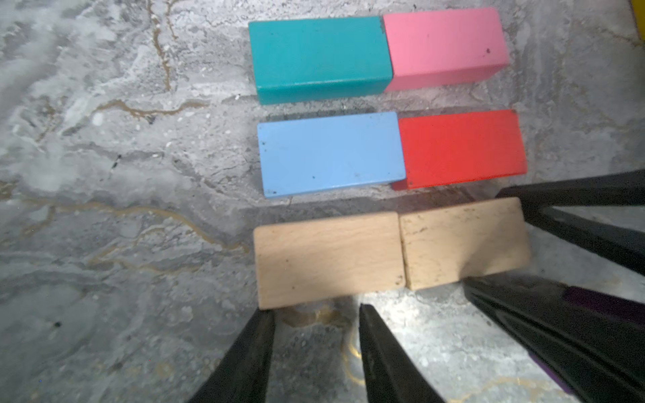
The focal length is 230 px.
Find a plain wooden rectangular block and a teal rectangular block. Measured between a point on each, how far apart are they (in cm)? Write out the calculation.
Plain wooden rectangular block: pixel (319, 259), depth ≈ 8.7 cm
Teal rectangular block: pixel (326, 57), depth ≈ 9.6 cm
Gap in the image plane ≈ 7.8 cm
Depth gap = 9.6 - 8.7 = 0.9 cm
Total distance = √(gap in the image plane² + depth gap²) = √(7.8² + 0.9²) = 7.9 cm
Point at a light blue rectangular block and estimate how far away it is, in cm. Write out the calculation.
Pixel: (319, 154)
Opposite edges: (260, 161), (401, 146)
Apparent size = √((401 - 260)² + (161 - 146)²) = 142 px
True size ≈ 5.9 cm
Depth = focal length × true size / apparent size = 230 × 5.9 / 142 = 9.6 cm
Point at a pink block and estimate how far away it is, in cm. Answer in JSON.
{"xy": [446, 46], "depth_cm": 10.3}
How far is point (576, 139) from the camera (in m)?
0.125
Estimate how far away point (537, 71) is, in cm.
12.6
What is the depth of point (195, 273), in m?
0.095
